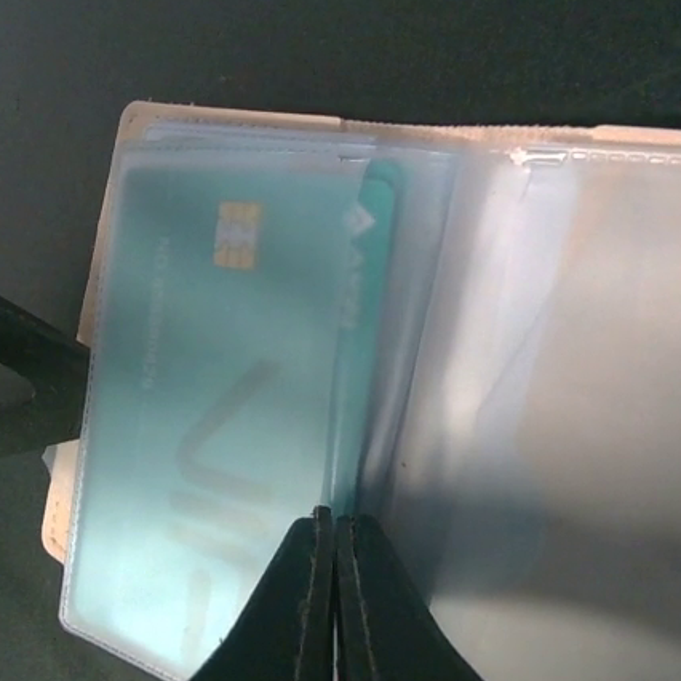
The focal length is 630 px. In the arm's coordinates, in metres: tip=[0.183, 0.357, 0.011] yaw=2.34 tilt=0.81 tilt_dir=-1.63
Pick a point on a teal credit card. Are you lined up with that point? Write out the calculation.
Teal credit card: at (237, 314)
Spot straight below the gripper: (346, 547)
Error right in the picture ~ -0.013 m
Error up in the picture ~ 0.037 m
Picture right, in the arm's axes = (cos(yaw), sin(yaw)) = (cos(2.34), sin(2.34)) = (-0.696, 0.718)
Picture up, in the arm's axes = (-sin(yaw), cos(yaw)) = (-0.718, -0.696)
Move = error right * picture right + error up * picture up = -0.013 * (-0.696, 0.718) + 0.037 * (-0.718, -0.696) = (-0.018, -0.035) m
Goal = tip + move = (0.183, 0.357) + (-0.018, -0.035) = (0.165, 0.322) m
Length of the move = sqrt((-0.018)**2 + (-0.035)**2) = 0.039 m
Lined up (within 0.02 m)? 0.039 >= 0.02, so no
